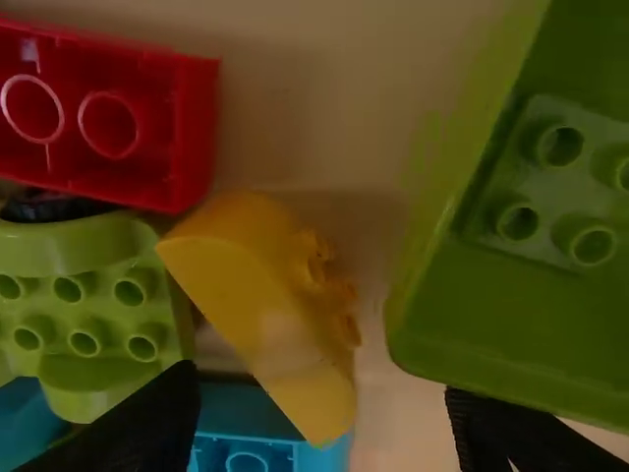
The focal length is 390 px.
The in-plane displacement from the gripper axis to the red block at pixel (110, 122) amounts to 0.046 metres left and 0.059 metres up.
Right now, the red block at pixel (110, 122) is 0.076 metres from the gripper tips.
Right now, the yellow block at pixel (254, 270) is 0.036 metres from the gripper tips.
